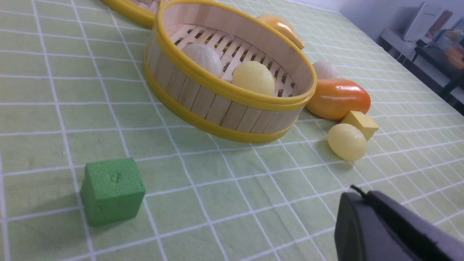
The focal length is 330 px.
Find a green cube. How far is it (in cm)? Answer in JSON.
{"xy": [113, 187], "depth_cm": 23.1}
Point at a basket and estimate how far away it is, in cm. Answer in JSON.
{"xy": [244, 116], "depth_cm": 35.2}
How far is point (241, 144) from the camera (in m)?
0.375
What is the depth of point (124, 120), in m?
0.326
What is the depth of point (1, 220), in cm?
21.8
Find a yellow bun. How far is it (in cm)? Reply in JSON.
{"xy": [345, 139], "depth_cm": 41.9}
